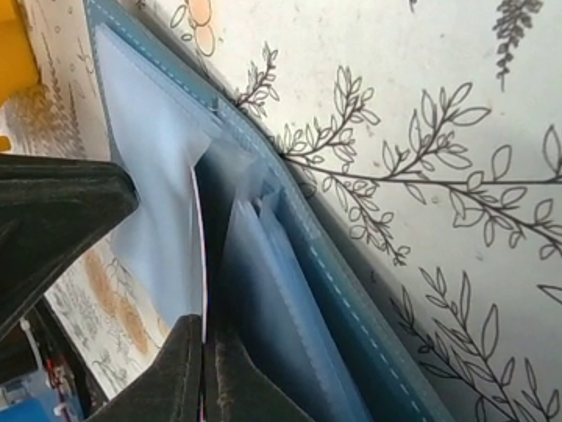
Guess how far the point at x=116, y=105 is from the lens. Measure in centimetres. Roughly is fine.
It's 18 centimetres away.
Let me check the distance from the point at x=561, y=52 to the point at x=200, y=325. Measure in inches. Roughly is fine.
It comes to 3 inches.
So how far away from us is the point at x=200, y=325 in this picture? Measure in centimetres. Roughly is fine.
It's roughly 13 centimetres from the lens.
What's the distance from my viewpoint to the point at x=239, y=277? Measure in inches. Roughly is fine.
5 inches, roughly.
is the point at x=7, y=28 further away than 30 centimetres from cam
No.
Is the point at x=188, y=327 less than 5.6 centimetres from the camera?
No.
